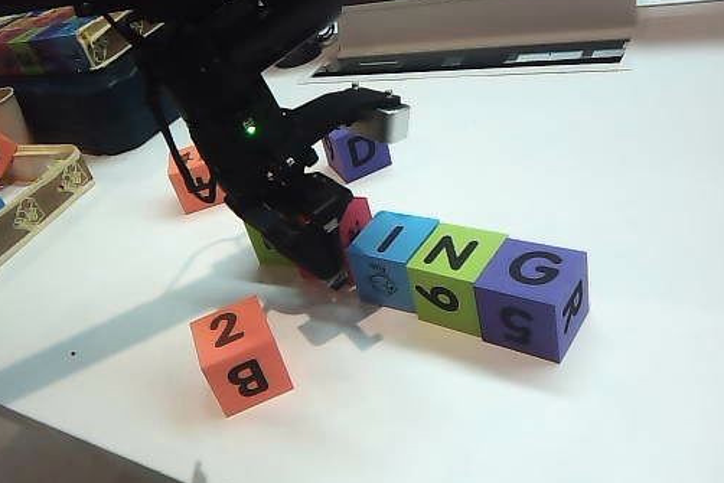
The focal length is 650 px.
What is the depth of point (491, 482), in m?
0.353
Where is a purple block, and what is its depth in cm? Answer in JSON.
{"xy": [532, 287], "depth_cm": 38.7}
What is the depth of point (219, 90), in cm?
37.7
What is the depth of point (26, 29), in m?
0.945
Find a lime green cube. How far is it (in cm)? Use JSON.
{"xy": [446, 266], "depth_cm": 42.4}
